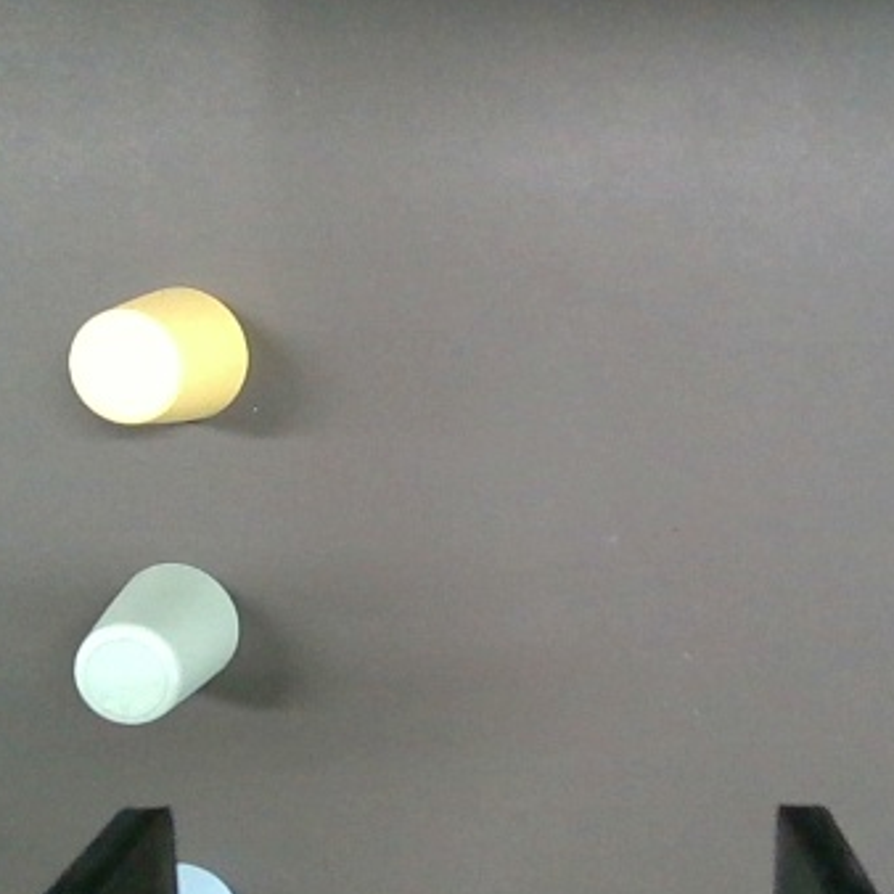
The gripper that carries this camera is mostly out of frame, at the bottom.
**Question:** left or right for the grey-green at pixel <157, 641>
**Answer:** left

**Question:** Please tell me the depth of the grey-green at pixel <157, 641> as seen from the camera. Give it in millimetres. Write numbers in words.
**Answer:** five hundred thirty-five millimetres

